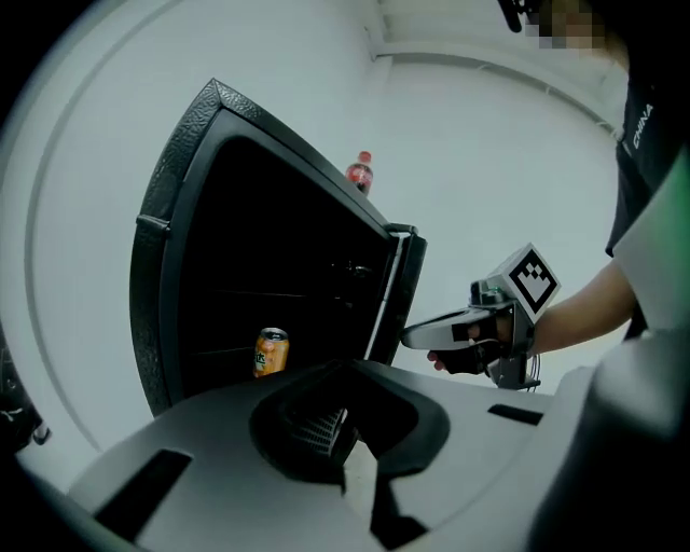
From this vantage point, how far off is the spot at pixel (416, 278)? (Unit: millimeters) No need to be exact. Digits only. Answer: 337
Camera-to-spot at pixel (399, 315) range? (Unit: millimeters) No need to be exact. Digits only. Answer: 336
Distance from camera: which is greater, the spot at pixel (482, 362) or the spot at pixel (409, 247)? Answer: spot at pixel (409, 247)
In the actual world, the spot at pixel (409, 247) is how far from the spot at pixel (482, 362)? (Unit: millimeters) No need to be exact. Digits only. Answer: 245
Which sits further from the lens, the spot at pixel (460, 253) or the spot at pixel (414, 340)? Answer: spot at pixel (460, 253)
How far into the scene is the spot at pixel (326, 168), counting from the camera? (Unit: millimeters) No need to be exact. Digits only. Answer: 158
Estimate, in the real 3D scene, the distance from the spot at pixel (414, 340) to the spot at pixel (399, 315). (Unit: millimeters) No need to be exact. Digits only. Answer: 164
